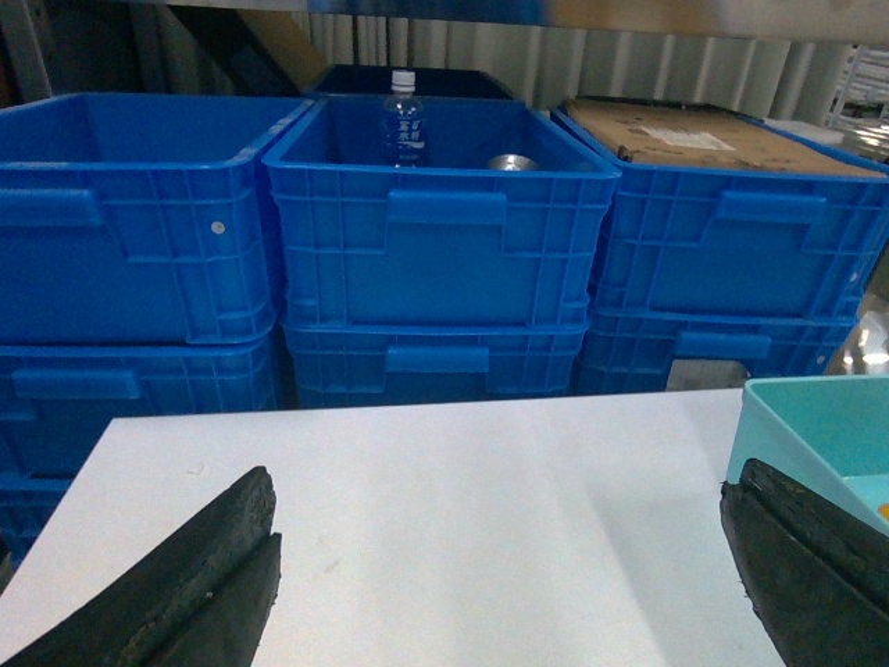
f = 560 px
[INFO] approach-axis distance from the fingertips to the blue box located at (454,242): 41.9 cm.
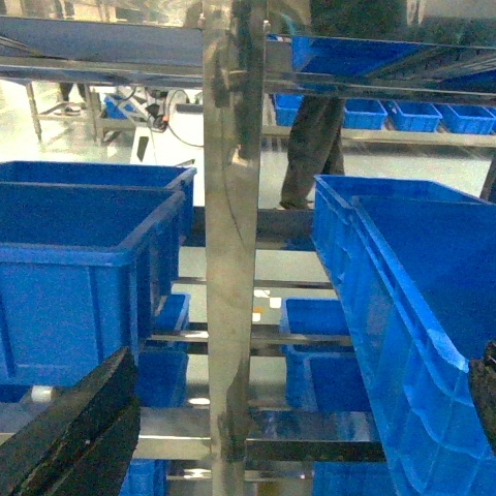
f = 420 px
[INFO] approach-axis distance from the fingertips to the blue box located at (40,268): 28.4 cm.
